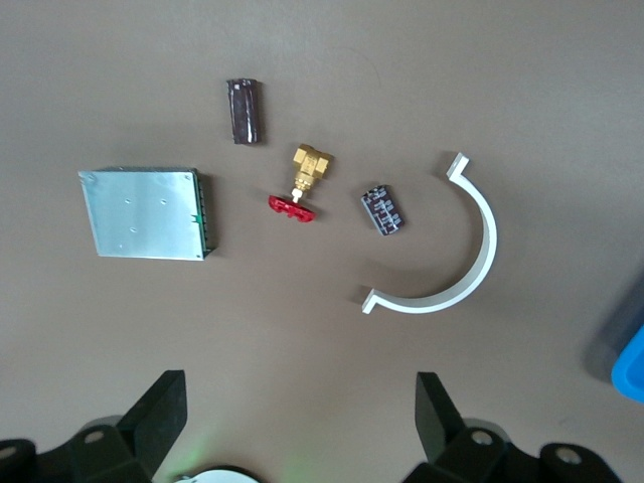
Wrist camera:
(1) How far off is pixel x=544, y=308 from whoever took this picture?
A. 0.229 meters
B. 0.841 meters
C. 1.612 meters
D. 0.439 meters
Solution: D.
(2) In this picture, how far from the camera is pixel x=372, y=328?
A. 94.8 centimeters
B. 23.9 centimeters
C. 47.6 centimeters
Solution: C.
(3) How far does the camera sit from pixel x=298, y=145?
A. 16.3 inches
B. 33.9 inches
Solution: A.
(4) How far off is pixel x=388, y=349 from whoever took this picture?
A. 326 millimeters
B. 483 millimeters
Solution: B.
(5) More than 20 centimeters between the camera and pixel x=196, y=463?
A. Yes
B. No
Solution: A.
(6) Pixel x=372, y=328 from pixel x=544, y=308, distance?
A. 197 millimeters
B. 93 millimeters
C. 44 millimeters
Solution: A.
